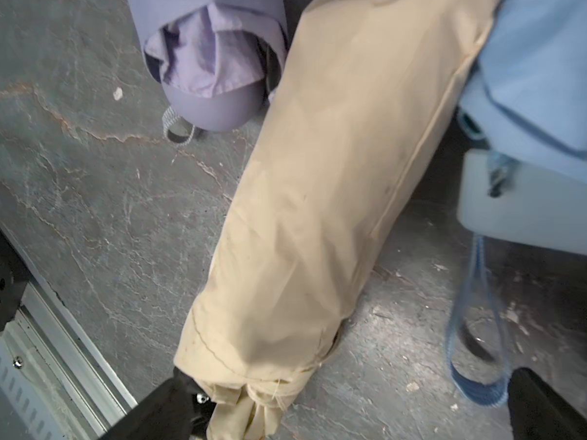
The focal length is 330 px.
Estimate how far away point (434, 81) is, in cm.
9.5
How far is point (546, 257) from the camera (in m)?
0.13
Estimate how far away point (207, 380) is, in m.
0.12
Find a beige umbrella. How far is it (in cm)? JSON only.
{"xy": [313, 188], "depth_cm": 10.1}
